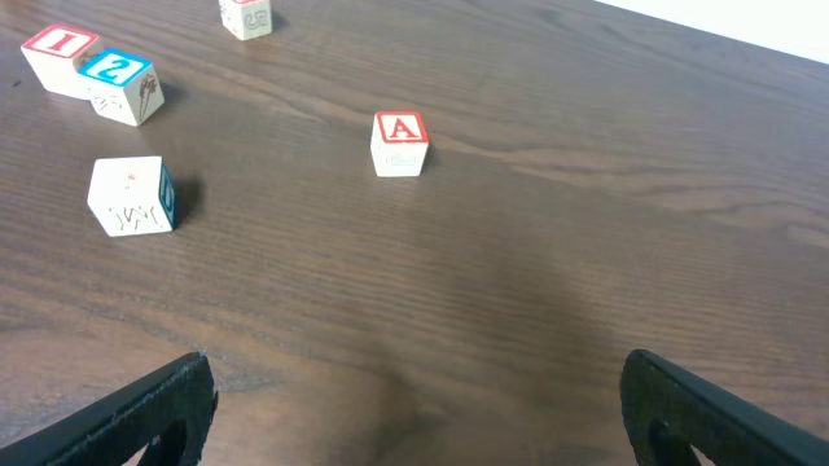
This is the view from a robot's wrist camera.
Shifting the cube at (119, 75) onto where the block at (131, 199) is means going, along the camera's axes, 0.036 m to the right, 0.077 m down and 0.044 m back.
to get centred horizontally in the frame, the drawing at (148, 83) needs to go right.
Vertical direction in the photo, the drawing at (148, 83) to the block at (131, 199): down.
